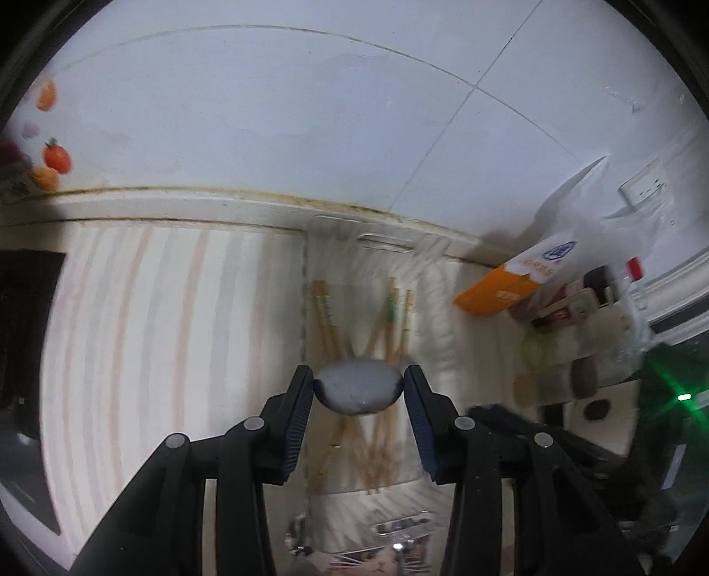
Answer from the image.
Please tell me the depth of the spot at pixel (449, 181) as seen from the camera.

Around 27.5 cm

distance camera the spot at pixel (149, 451)

Around 18.4 cm

which is nearer, the spot at pixel (132, 355) or the spot at pixel (549, 401)

The spot at pixel (132, 355)

For this photo, is the spot at pixel (414, 486) or the spot at pixel (484, 444) closer to the camera?

The spot at pixel (484, 444)

Range to the spot at pixel (403, 181)?

Around 27.8 cm

What's the as-the-crow-flies distance from the spot at pixel (149, 451) to the spot at pixel (403, 181)?

Around 40.0 cm

How far is the spot at pixel (449, 181) located from the spot at pixel (549, 401)?

Around 32.9 cm

